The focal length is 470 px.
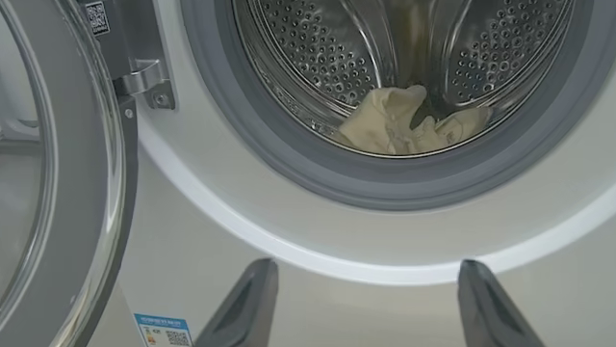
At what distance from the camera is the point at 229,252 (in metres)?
0.48

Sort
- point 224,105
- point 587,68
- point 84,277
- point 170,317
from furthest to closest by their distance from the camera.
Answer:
1. point 170,317
2. point 224,105
3. point 587,68
4. point 84,277

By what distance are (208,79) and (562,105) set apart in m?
0.28

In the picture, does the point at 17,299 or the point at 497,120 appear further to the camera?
the point at 497,120

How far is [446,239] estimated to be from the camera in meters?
0.44

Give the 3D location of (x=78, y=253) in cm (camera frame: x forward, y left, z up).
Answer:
(29.0, 13.3, -4.8)

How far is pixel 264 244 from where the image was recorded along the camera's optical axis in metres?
0.47

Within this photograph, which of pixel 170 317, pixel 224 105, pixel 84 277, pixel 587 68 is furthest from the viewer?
pixel 170 317

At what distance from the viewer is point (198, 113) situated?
0.43 metres

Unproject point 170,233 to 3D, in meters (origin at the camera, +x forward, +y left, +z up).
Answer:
(0.486, 0.135, -0.061)

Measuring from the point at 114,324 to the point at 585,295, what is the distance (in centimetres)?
65.5

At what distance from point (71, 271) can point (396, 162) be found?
28.4 centimetres

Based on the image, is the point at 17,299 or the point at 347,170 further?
the point at 347,170

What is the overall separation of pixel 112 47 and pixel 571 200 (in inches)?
15.10

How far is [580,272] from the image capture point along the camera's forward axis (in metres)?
0.40

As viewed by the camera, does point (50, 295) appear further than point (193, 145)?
No

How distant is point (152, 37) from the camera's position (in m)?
0.40

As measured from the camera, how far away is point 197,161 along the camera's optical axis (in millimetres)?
455

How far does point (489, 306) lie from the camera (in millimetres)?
85

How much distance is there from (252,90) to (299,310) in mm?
238

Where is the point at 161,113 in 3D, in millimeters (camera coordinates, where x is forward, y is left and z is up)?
(433, 126, 51)

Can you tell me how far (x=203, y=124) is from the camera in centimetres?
43.3

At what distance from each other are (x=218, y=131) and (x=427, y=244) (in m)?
0.22
